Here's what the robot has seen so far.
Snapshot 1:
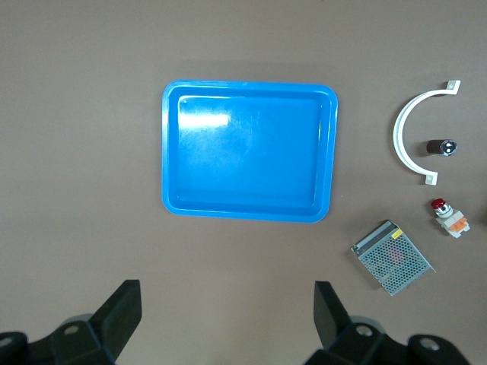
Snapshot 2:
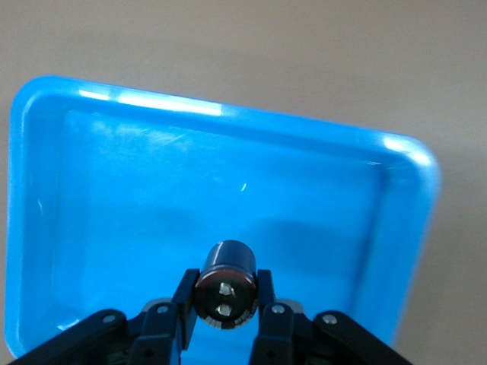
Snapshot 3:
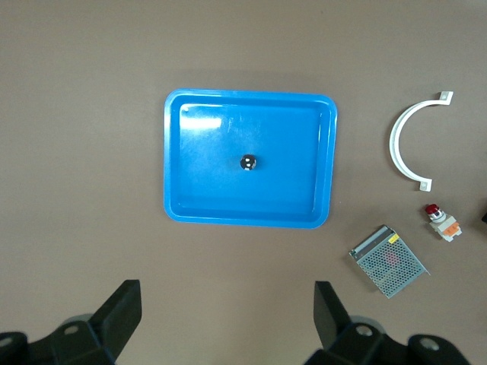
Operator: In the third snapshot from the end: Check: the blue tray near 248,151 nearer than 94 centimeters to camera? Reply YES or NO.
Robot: YES
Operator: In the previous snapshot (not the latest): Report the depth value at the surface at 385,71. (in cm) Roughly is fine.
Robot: 24
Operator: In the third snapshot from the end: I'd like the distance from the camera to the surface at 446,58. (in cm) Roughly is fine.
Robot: 55
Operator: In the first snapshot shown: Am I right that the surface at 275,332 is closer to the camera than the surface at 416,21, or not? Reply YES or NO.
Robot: NO
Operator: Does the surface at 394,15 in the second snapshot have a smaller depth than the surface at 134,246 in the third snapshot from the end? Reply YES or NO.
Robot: YES
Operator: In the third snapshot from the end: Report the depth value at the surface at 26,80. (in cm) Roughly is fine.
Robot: 60
